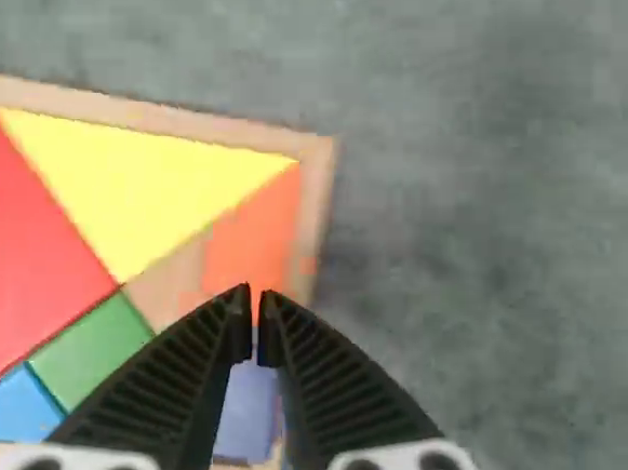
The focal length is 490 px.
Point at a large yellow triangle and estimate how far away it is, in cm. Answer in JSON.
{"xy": [141, 186], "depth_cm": 15.5}
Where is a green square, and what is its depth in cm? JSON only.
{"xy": [93, 347], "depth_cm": 15.3}
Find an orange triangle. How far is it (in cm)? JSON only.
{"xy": [254, 238], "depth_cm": 16.0}
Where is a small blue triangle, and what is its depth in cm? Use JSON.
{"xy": [0, 413], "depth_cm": 15.0}
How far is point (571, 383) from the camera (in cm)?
17.5
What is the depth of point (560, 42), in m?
0.181
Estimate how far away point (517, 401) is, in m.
0.173
